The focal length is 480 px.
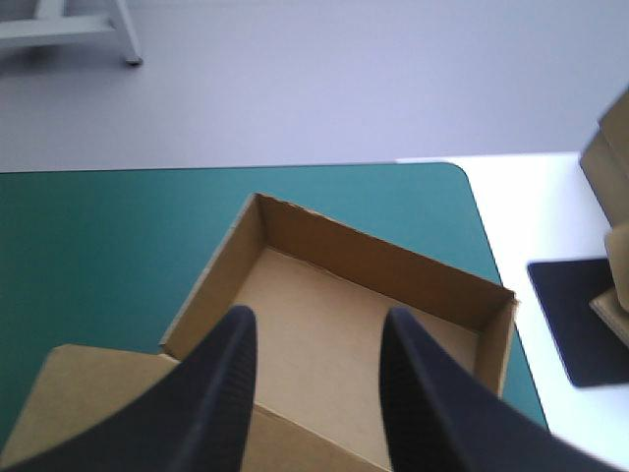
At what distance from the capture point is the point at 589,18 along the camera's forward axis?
0.989 meters

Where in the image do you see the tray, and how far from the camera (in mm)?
[378,254], 518 mm

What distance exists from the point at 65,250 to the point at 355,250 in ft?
1.188

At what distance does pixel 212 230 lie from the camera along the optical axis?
0.632m

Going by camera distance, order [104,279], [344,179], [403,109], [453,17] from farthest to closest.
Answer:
[453,17] > [403,109] > [344,179] > [104,279]

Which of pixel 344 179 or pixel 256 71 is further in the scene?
pixel 256 71

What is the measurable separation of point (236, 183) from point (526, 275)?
400 mm

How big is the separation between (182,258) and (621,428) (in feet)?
1.714

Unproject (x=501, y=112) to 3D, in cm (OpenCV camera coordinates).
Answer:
(31.6, -16.9, 82.0)

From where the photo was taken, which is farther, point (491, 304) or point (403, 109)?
point (403, 109)

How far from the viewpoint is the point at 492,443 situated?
6.6 centimetres

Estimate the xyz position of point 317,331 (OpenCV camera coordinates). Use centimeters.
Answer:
(0.5, 13.6, 55.5)

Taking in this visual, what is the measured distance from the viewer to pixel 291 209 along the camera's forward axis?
20.68 inches

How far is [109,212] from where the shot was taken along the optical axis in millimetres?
644

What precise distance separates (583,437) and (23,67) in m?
0.998

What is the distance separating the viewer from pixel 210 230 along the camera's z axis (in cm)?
63.2

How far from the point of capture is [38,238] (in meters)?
0.617

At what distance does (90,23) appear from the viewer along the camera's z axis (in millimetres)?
875
